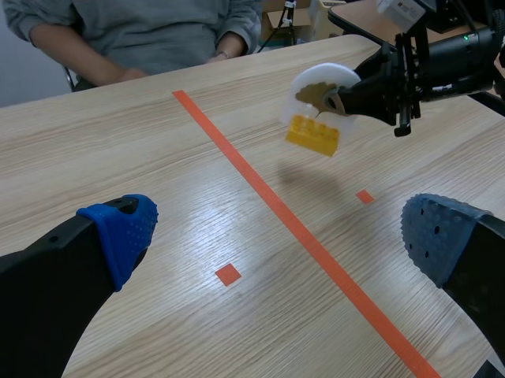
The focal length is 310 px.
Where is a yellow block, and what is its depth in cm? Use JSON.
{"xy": [311, 134], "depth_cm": 37.6}
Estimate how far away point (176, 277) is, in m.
0.311
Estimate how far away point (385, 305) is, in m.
0.320
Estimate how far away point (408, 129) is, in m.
0.293
